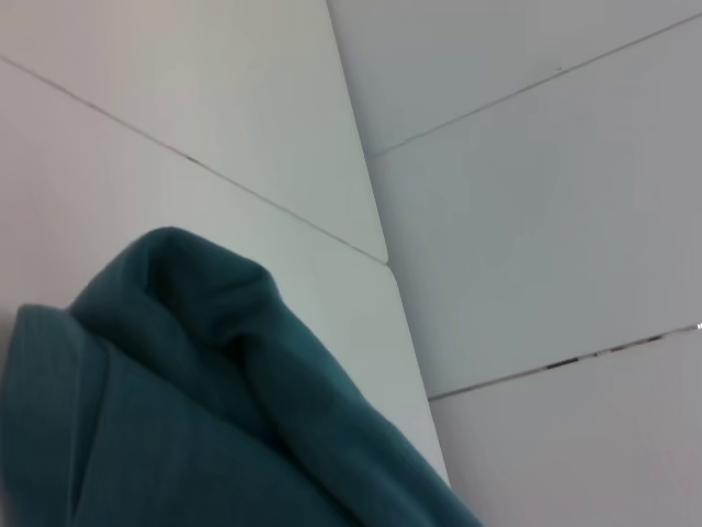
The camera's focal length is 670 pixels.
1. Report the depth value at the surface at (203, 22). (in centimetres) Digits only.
67.1
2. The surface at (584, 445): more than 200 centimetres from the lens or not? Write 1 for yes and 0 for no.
0
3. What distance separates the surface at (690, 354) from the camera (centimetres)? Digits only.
82.6
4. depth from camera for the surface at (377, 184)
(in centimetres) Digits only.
104.1
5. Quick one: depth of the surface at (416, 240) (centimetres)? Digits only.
100.2
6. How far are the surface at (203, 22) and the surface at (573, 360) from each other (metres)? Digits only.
0.613
